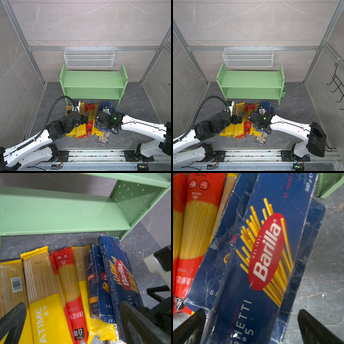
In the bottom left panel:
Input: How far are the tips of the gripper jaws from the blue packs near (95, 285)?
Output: about 19.4 cm
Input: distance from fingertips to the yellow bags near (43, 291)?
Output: about 19.0 cm
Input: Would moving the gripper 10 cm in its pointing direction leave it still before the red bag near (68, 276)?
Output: yes
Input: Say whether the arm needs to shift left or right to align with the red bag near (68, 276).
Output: left
